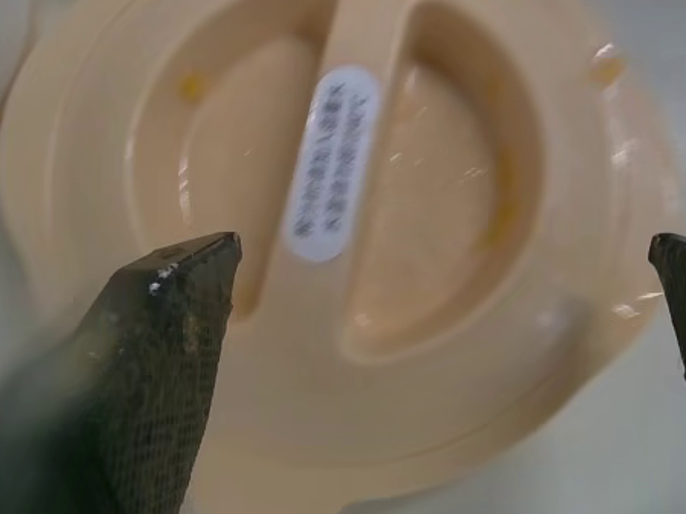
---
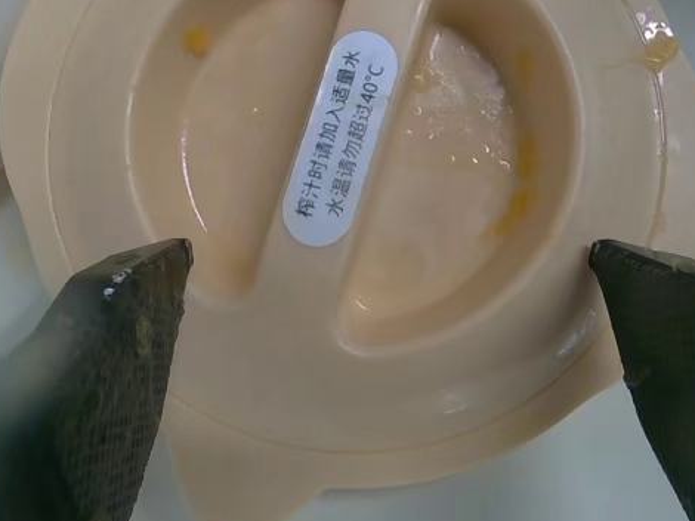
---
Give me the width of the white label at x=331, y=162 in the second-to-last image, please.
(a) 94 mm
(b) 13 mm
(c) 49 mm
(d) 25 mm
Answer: (b)
